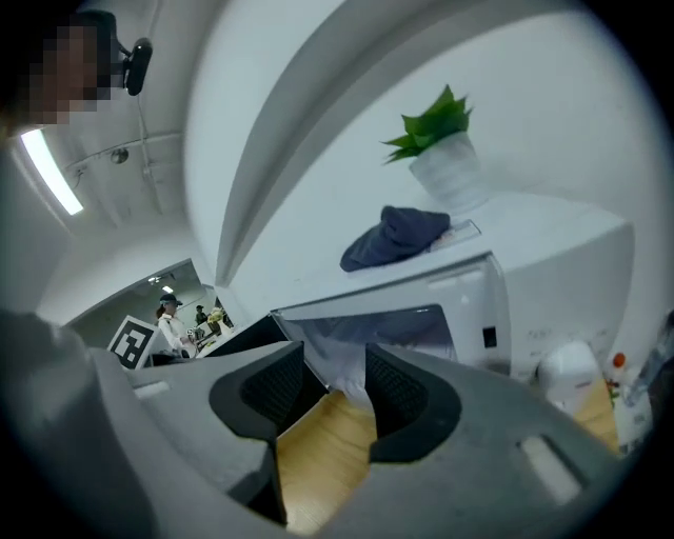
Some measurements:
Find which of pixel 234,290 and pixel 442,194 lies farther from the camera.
Pixel 234,290
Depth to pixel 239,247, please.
~118.2 centimetres
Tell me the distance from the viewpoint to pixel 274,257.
~87.1 centimetres
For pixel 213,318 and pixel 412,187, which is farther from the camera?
Pixel 213,318
